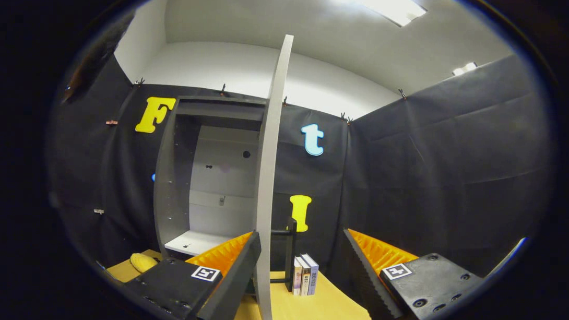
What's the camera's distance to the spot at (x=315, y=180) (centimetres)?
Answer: approx. 107.7 centimetres
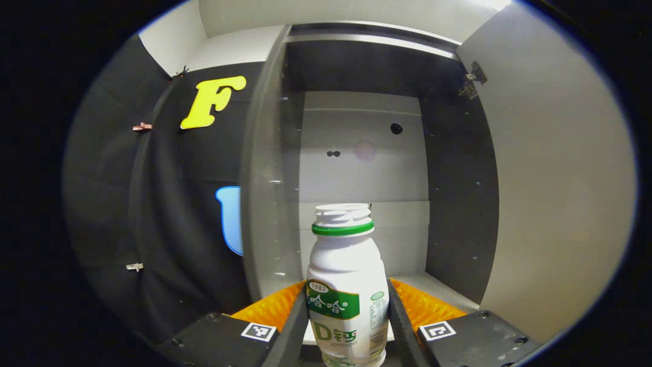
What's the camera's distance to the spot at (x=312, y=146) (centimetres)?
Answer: approx. 50.8 centimetres
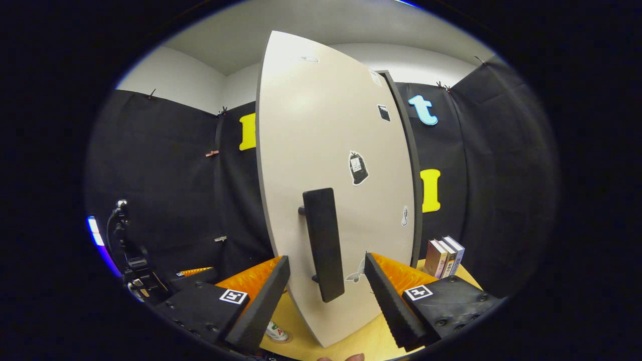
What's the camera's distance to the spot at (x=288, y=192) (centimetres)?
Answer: approx. 13.9 centimetres
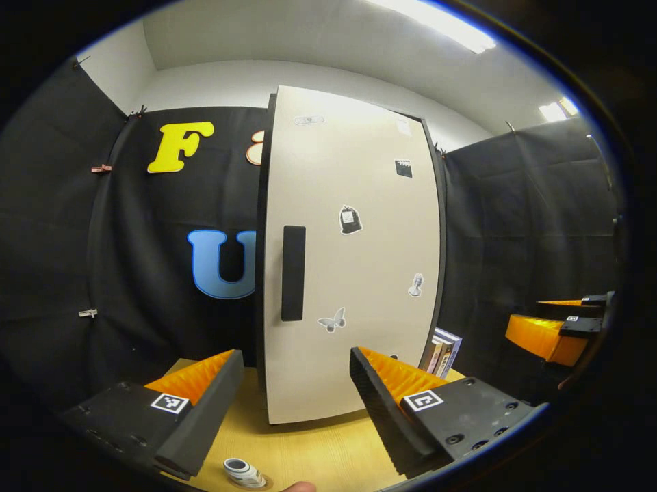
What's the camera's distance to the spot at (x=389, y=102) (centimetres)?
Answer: approx. 106.2 centimetres
